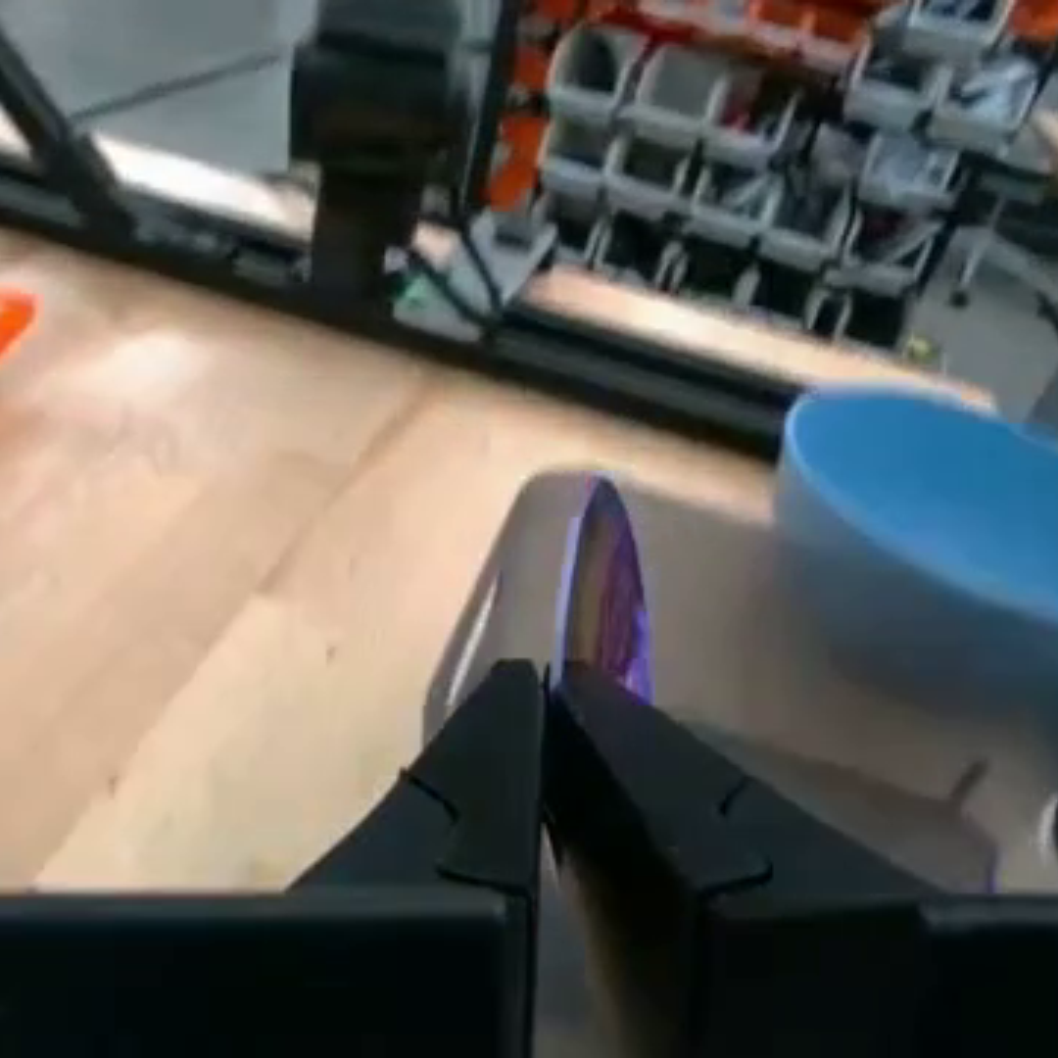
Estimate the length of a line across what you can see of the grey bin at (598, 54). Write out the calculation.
Real span ≈ 17.3 cm
Edge pixels: (550, 60), (628, 87)
Span in pixels = √((628 - 550)² + (87 - 60)²) = 83 px
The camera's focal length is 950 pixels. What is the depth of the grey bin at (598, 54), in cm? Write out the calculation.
Depth = focal length · real span / span in pixels = 950 · 17.3 / 83 = 198.0 cm
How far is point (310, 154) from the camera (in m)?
0.47
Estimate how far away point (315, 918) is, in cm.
3.4
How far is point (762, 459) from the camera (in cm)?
48.9
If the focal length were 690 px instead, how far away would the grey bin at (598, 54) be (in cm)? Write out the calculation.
Depth = focal length · real span / span in pixels = 690 · 17.3 / 83 = 143.8 cm
